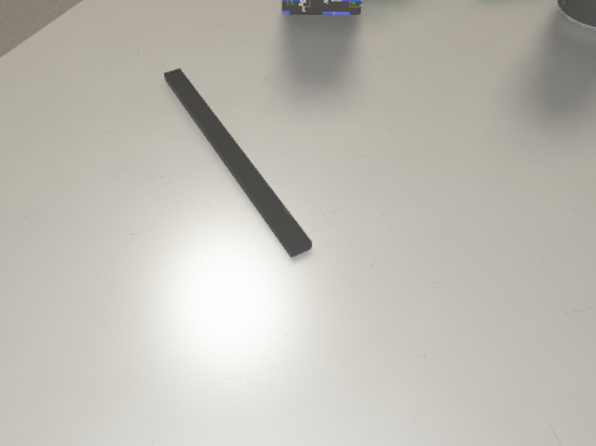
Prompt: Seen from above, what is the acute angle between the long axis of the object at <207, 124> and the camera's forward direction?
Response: 32 deg.

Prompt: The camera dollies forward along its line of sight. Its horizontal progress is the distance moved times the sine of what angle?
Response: 41 deg.

